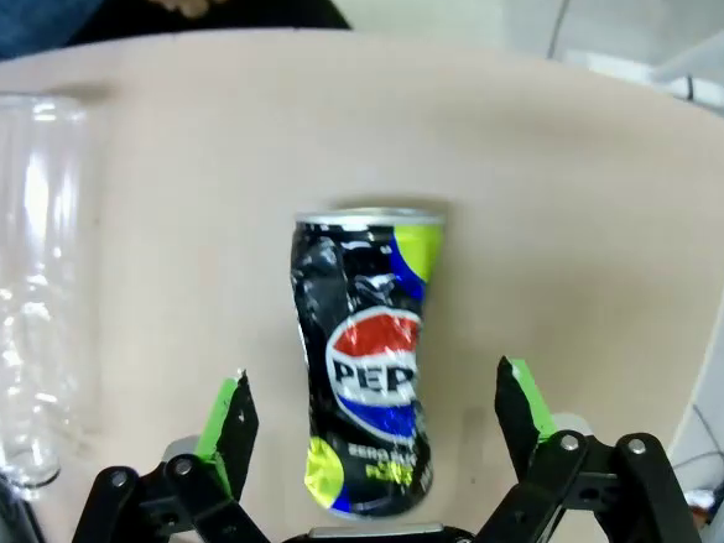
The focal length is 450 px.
### How much distance lies between point (3,78) and the dented Pepsi can seen at (362,328), point to point? Reply in plain English.
The real-world distance between point (3,78) and the dented Pepsi can seen at (362,328) is approximately 11in.

### How much is the distance from point (417,517) to point (578,444)? Reply in plain English.
The direct distance between point (417,517) and point (578,444) works out to 6in.

### Give the depth of the dented Pepsi can seen at (362,328) relative to the camera. Reply in plain English.
The dented Pepsi can seen at (362,328) lies at roughly 6in from the camera.

### Depth estimate for point (215,325), please. Reply in plain English.
The distance between the camera and point (215,325) comes out to 8in.

### Which is farther away in this picture, point (3,78) or point (477,55)? Reply in plain English.
When point (3,78) and point (477,55) are compared by camera distance, the farther is point (3,78).

### Please determine whether point (417,517) is closer to the camera than point (723,334). Yes or no?
Yes.

